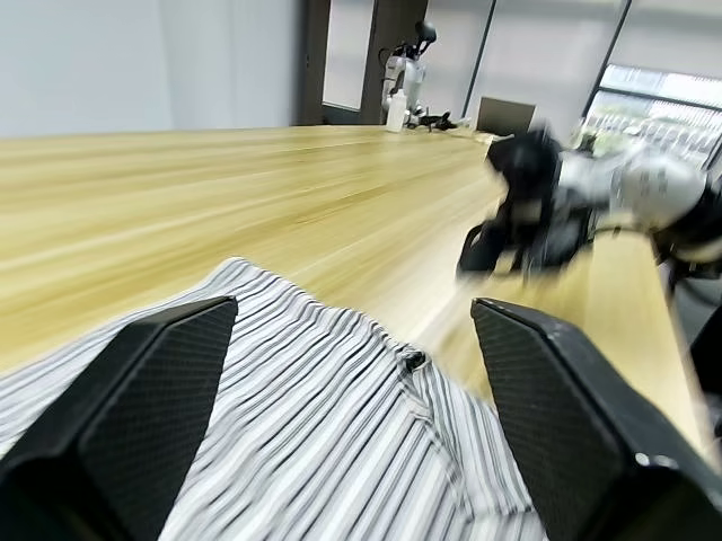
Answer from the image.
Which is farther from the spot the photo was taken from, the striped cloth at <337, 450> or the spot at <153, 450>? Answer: It would be the striped cloth at <337, 450>.
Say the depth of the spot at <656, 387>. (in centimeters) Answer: I'd estimate 32.2 cm.
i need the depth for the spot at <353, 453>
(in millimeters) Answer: 226 mm from the camera.
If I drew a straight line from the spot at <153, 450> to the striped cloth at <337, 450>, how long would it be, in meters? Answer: 0.183 m
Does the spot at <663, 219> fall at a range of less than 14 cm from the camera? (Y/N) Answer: N.
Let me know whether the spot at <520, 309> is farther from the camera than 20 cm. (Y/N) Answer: N.
